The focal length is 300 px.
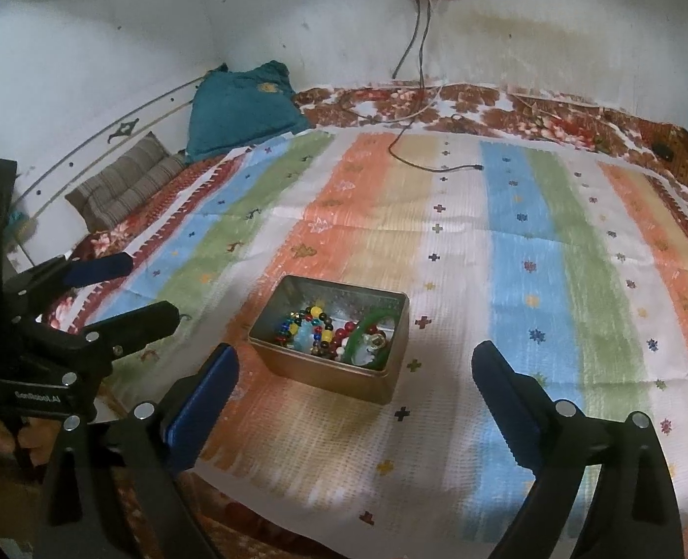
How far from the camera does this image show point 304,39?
915 mm

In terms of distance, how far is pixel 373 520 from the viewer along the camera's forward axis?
0.19 meters

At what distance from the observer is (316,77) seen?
3.377 feet

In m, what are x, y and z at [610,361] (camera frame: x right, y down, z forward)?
(0.309, 0.101, 0.242)

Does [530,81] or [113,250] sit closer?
[113,250]

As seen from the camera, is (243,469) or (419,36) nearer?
(243,469)

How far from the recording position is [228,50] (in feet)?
3.35

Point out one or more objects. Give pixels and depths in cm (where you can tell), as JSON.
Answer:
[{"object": "metal tin", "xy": [282, 360], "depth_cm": 28.4}, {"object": "green bangle", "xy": [366, 338]}]

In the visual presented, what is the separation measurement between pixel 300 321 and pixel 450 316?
0.587ft

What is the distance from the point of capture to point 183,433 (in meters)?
0.07

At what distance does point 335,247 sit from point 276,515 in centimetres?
36.3

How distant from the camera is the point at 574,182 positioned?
49.1 cm

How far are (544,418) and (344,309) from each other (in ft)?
0.93

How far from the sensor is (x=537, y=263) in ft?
1.19

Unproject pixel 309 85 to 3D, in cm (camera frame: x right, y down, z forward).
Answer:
(-15.3, -79.9, 106.5)

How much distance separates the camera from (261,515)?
7.77 inches

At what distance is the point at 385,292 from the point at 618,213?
1.750 ft

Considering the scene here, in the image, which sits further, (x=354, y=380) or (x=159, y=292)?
(x=159, y=292)
